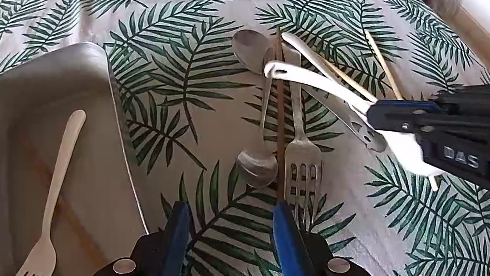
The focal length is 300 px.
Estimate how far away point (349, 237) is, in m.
0.185
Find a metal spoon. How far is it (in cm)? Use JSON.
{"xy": [257, 165], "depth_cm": 21.1}
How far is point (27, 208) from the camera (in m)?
0.179
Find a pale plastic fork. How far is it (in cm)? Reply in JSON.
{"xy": [40, 261], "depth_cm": 15.8}
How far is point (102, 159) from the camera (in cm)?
20.5
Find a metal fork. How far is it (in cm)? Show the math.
Location: (303, 156)
Opposite edges: (284, 155), (322, 155)
Span in the image = 322 - 284 = 38 px
Physical span ≈ 2.7 cm
Distance = focal length · physical span / span in the image = 300 · 2.7 / 38 = 21.3 cm
